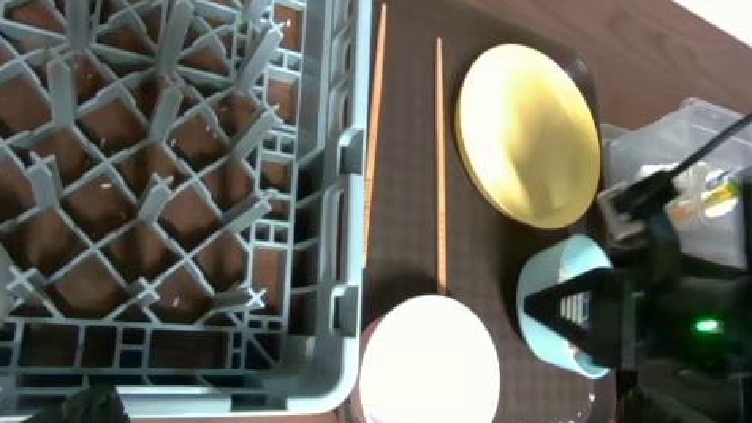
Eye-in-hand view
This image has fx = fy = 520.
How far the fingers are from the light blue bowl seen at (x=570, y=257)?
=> 0.371 meters.
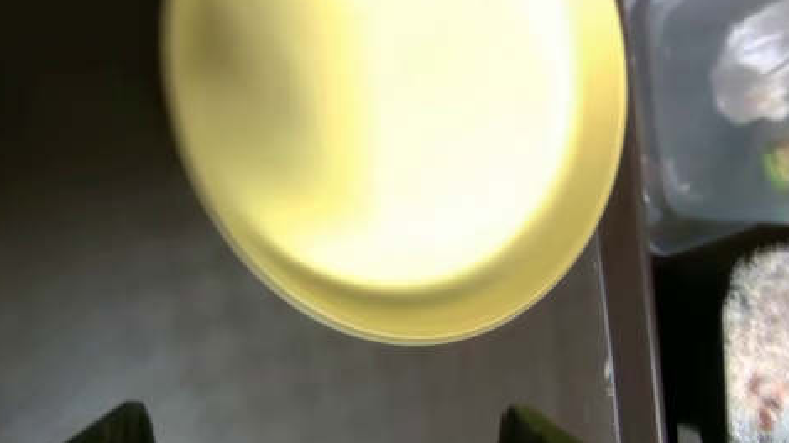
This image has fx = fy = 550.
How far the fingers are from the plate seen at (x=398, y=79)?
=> 0.155 meters.
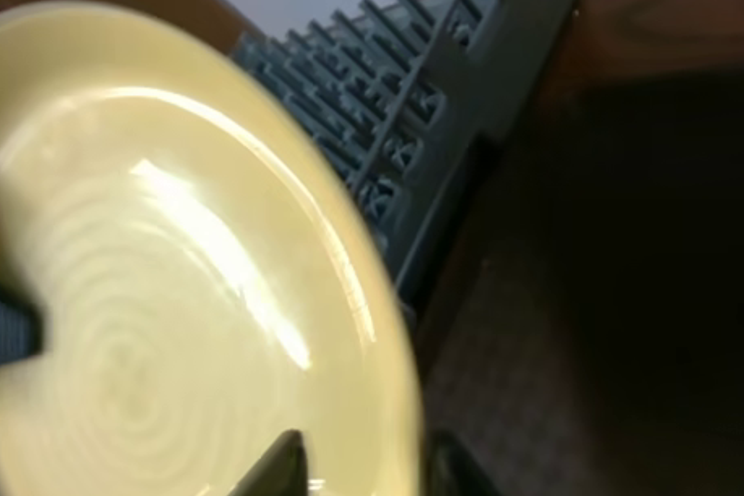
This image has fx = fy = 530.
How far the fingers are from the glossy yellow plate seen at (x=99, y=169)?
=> 0.099 meters.
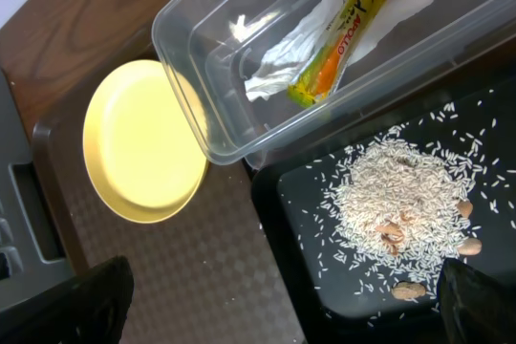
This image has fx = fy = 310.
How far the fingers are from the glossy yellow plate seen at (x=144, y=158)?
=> 0.327 meters.
